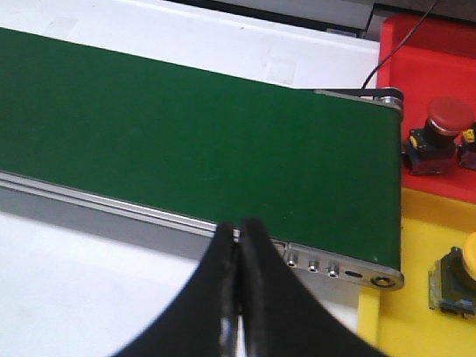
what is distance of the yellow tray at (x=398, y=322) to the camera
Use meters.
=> 0.330
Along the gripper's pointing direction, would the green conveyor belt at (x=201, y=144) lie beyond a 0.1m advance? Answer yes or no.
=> Yes
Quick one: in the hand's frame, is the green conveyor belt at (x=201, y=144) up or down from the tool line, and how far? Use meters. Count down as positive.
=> +0.056
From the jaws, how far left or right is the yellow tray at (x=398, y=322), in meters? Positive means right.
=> +0.120
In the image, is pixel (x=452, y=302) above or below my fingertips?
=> Below
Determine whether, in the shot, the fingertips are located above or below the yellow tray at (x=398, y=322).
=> Above
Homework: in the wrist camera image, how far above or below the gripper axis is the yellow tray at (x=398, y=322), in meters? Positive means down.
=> +0.177
